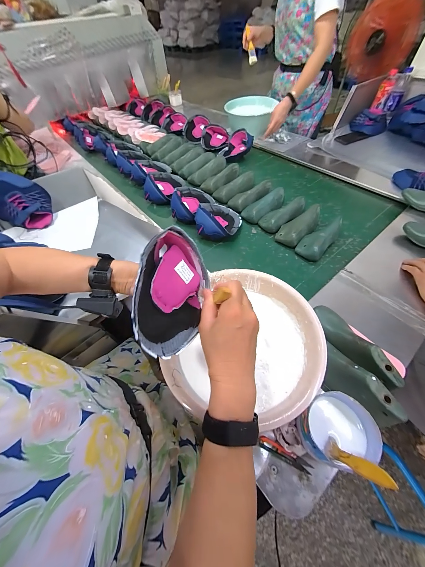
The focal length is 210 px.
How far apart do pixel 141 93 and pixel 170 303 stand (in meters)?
2.373

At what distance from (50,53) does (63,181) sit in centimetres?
122.6

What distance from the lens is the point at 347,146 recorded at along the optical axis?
1.094 meters

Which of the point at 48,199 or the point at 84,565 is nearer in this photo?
the point at 84,565

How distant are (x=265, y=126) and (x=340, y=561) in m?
1.952

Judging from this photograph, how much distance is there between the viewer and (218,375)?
0.777ft

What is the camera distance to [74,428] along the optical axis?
0.692 ft

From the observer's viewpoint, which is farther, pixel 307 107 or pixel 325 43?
pixel 307 107

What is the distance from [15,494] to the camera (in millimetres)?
145

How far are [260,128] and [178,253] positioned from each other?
1.260 m

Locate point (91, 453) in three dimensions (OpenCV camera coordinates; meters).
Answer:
(-0.117, 0.164, 0.200)

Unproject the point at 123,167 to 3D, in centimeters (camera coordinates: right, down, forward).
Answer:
(-46.0, -60.2, 107.4)

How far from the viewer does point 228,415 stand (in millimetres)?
215

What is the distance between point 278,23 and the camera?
1061 millimetres

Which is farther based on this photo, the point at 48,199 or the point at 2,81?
the point at 2,81

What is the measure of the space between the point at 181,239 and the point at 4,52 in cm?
201.3

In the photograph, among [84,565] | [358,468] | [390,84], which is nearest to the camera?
[84,565]

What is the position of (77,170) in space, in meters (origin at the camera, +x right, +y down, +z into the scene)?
(-0.567, -0.471, 0.867)

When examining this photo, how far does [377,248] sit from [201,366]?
27.71 inches

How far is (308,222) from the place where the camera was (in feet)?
2.385

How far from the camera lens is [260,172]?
42.03 inches

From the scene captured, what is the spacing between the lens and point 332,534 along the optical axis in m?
0.789

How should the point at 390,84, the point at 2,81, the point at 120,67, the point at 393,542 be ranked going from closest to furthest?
the point at 393,542
the point at 390,84
the point at 2,81
the point at 120,67
